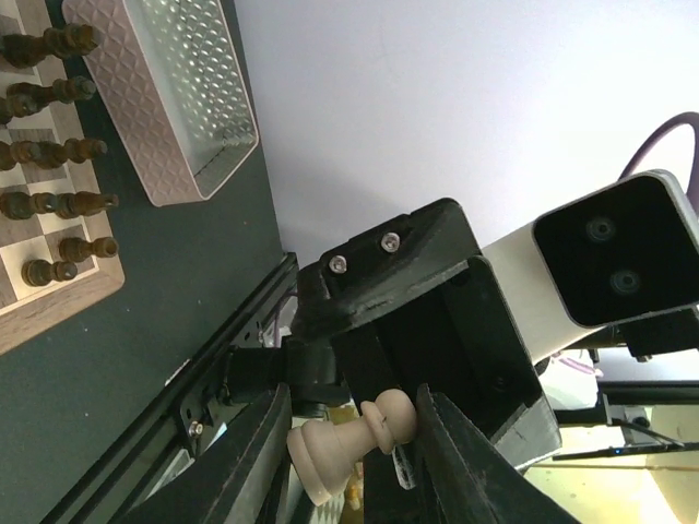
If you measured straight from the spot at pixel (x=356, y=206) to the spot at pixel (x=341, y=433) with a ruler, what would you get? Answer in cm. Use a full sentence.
The estimated distance from the spot at pixel (x=341, y=433) to the spot at pixel (x=356, y=206) is 65.6 cm.

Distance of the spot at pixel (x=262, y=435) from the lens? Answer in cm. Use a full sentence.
The distance between the lens and the spot at pixel (x=262, y=435) is 6.9 cm.

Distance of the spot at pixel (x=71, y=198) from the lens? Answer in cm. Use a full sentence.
Looking through the camera, the spot at pixel (x=71, y=198) is about 26.0 cm away.

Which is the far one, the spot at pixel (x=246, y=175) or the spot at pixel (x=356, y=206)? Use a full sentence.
Of the spot at pixel (x=246, y=175) and the spot at pixel (x=356, y=206), the camera is farther from the spot at pixel (x=356, y=206).

